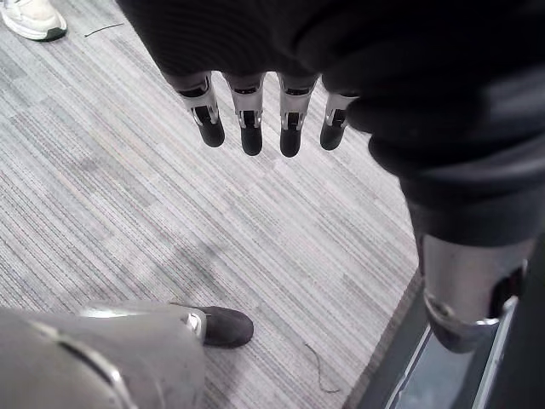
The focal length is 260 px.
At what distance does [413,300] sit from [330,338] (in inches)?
9.14

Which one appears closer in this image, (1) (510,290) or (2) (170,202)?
(1) (510,290)

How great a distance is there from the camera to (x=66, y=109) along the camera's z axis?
22.97 inches

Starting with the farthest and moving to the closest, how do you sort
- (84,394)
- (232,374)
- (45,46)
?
(45,46) > (232,374) > (84,394)

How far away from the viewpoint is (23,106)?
1.838 ft

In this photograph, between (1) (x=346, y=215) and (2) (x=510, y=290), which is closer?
(2) (x=510, y=290)

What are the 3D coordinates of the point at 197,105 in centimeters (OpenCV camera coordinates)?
(-4.3, -5.5, 13.4)

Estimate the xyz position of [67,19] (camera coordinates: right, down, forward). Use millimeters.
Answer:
(-545, -493, 655)

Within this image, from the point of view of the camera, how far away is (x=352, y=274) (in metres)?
0.623

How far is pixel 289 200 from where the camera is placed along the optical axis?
0.648 meters

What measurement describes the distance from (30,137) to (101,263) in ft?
1.036

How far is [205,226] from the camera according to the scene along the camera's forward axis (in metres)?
0.579

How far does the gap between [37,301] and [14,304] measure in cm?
3.6

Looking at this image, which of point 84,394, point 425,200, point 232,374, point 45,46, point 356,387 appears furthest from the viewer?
point 45,46

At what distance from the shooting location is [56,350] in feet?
0.530

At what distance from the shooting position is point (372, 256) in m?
0.651

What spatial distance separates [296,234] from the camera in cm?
62.2

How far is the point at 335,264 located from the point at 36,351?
547 millimetres

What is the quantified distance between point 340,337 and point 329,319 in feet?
0.142

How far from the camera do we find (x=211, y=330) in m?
0.485

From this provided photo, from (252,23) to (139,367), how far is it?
0.877 feet

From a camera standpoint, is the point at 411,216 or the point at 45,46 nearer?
the point at 411,216

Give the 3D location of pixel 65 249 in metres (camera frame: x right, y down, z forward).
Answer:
(-0.416, 0.072, 0.501)
